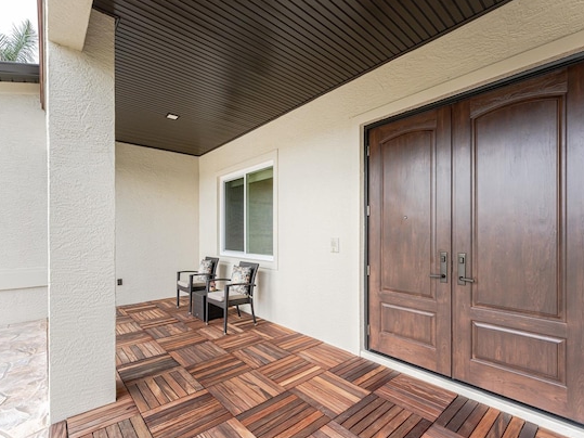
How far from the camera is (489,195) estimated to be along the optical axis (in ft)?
6.80

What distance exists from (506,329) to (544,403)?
0.47m

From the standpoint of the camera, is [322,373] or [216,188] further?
[216,188]

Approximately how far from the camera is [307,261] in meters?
3.47

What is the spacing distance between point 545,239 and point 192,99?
350 cm

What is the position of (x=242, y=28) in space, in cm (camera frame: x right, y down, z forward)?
(-37, -142, 218)

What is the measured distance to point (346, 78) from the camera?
2883mm

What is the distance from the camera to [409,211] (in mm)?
2532

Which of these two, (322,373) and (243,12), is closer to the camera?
(243,12)

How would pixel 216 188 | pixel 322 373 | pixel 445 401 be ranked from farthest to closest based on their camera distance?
pixel 216 188
pixel 322 373
pixel 445 401

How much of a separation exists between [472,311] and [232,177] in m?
4.03

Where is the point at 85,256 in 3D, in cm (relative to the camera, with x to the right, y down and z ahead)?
(-145, 26, 204)

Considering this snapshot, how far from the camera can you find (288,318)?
3745 mm

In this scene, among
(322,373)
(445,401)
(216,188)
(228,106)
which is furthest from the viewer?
(216,188)

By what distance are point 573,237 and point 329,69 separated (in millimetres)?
2272

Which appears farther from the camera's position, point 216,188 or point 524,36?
point 216,188

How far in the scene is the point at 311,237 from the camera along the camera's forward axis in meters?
3.42

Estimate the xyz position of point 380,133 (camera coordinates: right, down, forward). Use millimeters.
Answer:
(851, -812, 2753)

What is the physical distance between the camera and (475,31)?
208 centimetres

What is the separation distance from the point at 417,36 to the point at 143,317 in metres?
4.70

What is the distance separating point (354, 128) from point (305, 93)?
0.74 metres

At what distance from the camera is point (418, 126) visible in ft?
8.10

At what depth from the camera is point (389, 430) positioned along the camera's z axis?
6.00 ft
